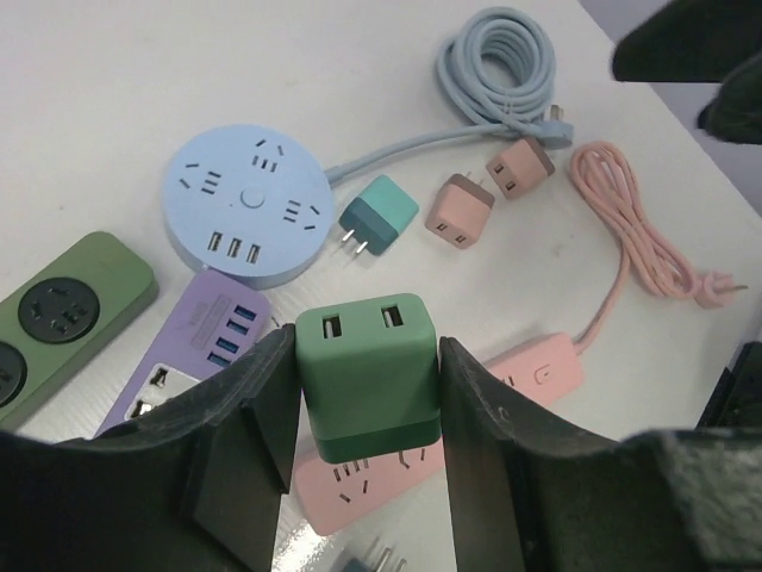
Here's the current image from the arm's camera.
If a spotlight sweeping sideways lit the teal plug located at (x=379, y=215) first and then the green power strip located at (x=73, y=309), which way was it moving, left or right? left
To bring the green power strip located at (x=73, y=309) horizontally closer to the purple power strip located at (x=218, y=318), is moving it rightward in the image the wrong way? no
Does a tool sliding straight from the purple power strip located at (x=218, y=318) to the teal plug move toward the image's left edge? no
